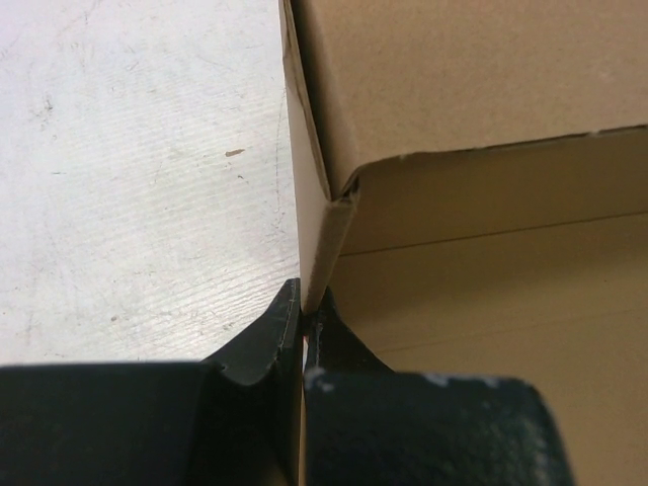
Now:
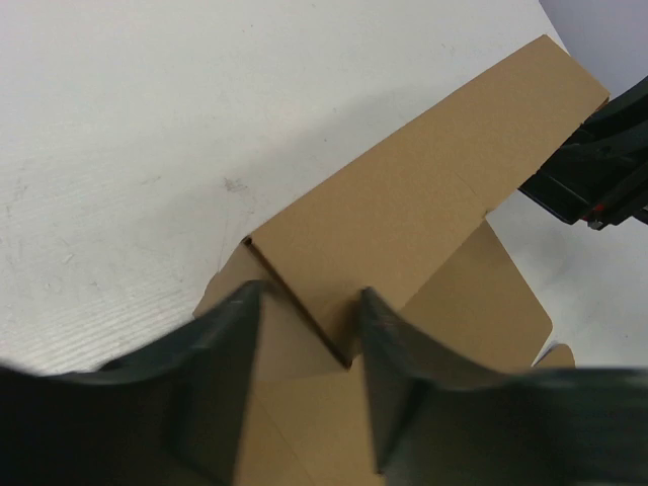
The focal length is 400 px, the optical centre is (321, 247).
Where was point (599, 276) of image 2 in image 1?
out of view
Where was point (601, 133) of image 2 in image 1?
out of view
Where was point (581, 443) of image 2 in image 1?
on the gripper
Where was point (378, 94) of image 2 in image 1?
out of view
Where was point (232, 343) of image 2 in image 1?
on the gripper
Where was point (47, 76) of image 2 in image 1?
out of view
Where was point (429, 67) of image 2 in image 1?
out of view
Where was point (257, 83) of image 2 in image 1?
out of view
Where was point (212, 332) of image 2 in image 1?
on the gripper
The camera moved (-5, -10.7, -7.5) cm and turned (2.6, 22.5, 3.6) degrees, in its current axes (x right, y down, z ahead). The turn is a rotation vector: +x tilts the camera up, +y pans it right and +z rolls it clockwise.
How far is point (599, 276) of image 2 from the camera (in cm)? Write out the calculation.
Match in image 1: out of view, so can't triangulate
Estimated depth ~ 51.1 cm
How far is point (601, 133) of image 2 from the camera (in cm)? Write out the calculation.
Match in image 1: out of view, so can't triangulate
Estimated depth ~ 30.3 cm
